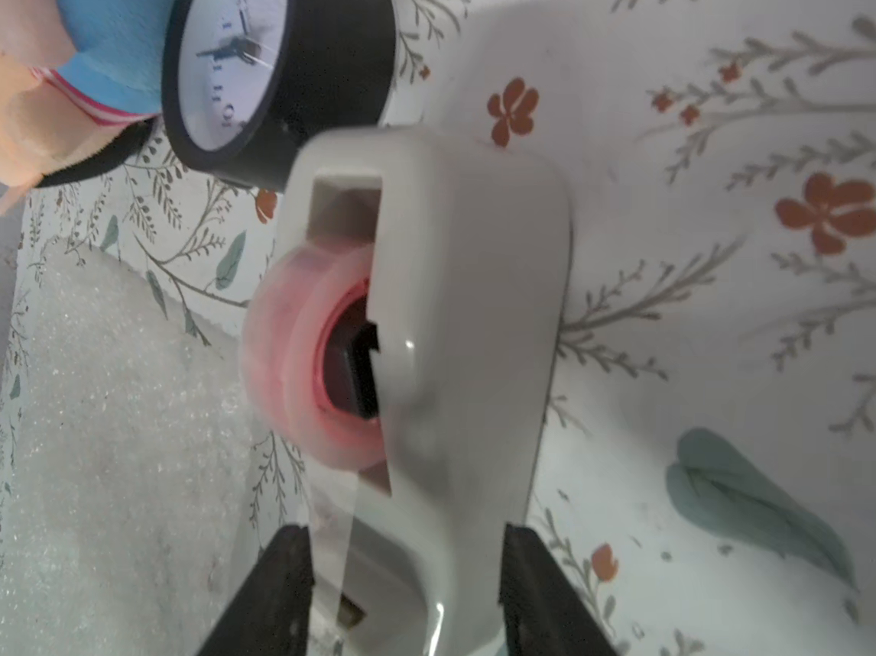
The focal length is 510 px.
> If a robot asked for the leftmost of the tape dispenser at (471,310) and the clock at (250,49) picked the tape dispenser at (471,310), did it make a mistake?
yes
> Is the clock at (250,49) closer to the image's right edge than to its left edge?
no
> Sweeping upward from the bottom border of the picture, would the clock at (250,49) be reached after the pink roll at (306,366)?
yes
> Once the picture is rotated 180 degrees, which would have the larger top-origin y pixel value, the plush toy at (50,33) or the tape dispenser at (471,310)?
the plush toy
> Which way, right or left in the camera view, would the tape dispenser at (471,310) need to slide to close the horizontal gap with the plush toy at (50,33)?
left
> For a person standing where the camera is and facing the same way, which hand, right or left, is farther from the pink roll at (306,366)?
right
